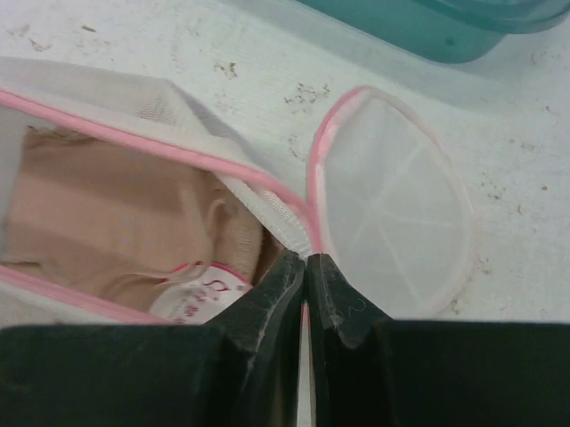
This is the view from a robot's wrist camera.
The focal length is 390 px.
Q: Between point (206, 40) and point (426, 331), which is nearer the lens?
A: Point (426, 331)
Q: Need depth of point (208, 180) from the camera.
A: 19.2 centimetres
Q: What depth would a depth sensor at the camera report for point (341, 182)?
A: 27.8 centimetres
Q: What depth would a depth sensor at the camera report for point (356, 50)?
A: 32.6 centimetres
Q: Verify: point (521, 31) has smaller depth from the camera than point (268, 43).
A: Yes
